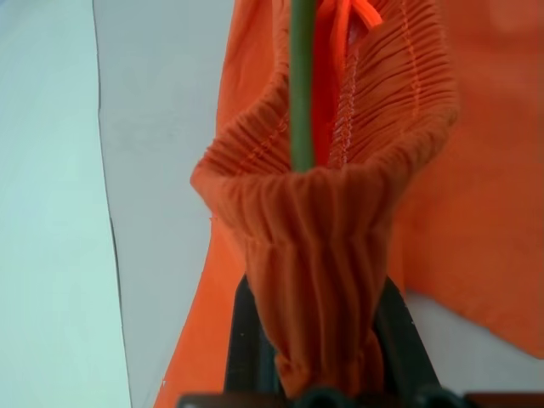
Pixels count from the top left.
1. Compared with the spot at pixel [508, 151], is the spot at pixel [392, 178] farther from the camera?
no
2. Looking from the camera, how much further away is the spot at pixel [468, 209] than the spot at pixel [399, 181]?
0.090 m
3. Report the depth difference of the spot at pixel [401, 257] with respect to the spot at pixel [341, 15].
0.069 m
